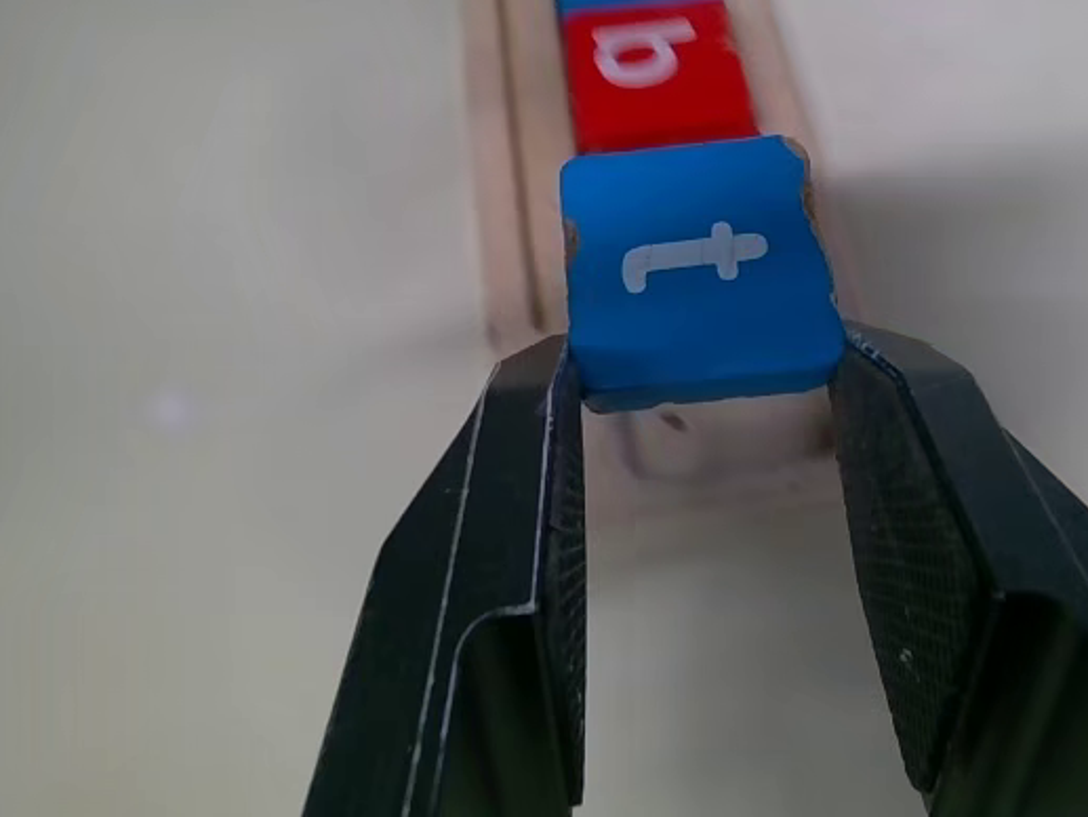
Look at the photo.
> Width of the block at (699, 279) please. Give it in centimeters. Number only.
3.1
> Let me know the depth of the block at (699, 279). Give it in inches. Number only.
3.9
